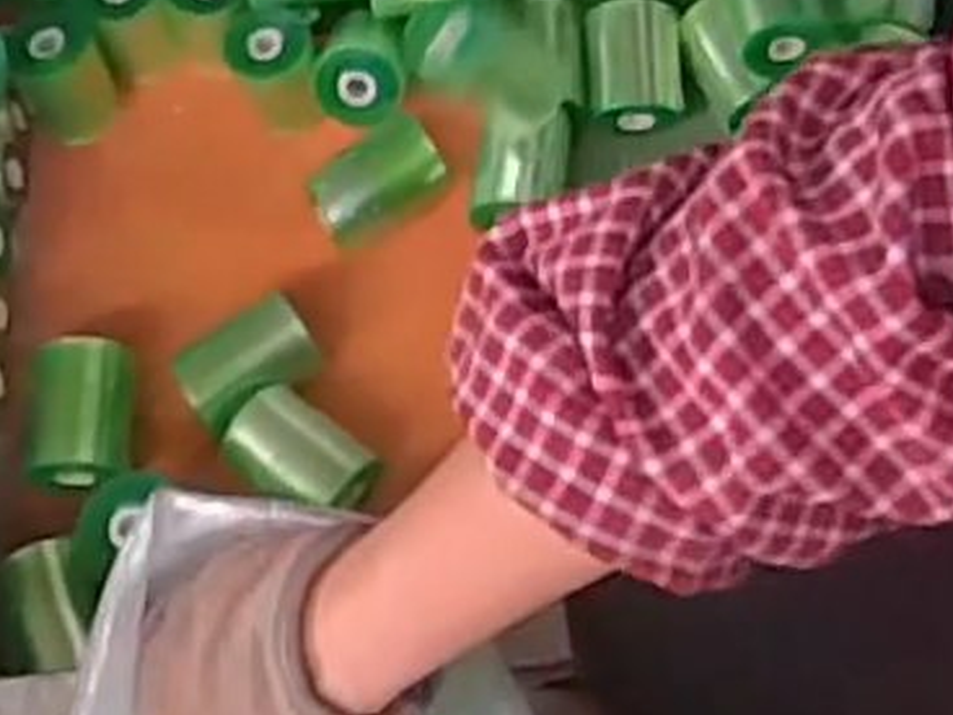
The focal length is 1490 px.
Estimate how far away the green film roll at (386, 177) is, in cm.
102.0
